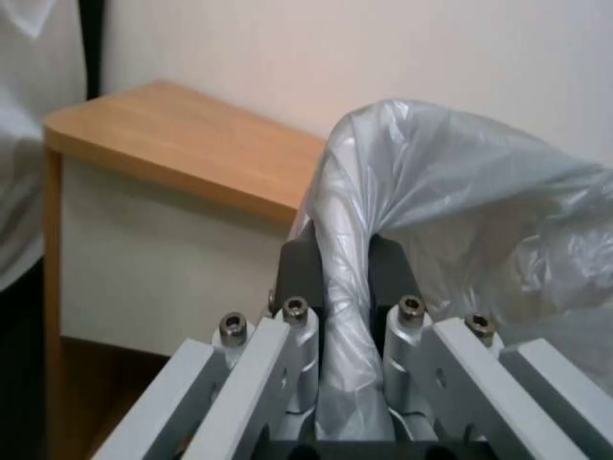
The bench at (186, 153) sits 290mm from the camera.
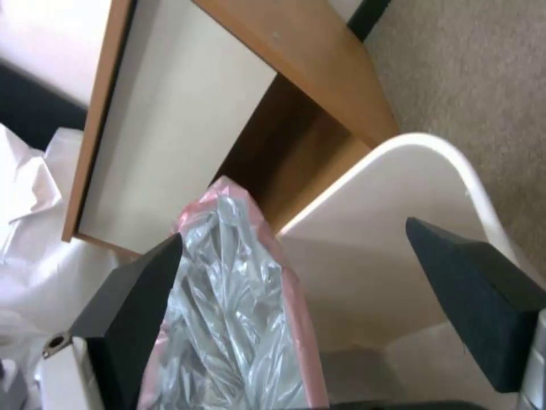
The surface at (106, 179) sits 389mm from the camera.
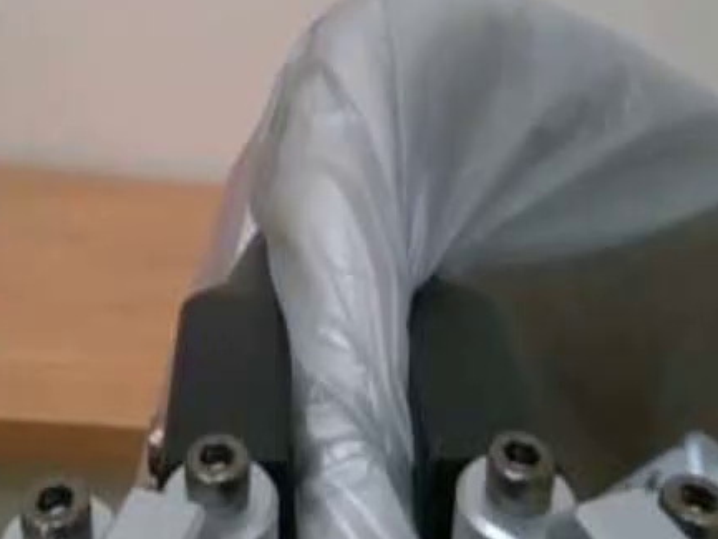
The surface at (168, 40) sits 606mm from the camera.
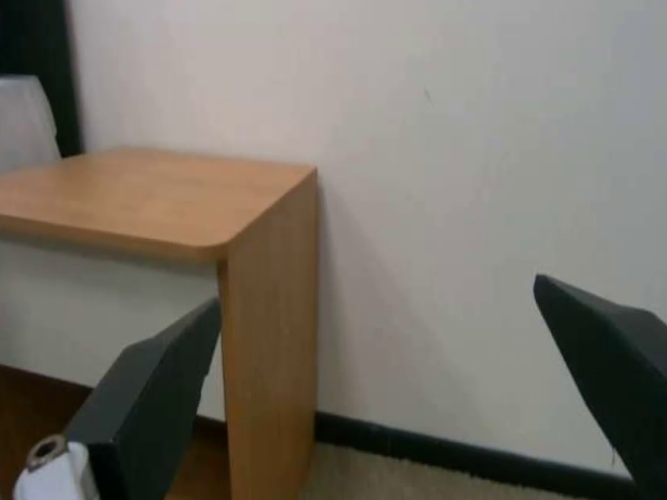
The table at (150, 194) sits 511mm from the camera.
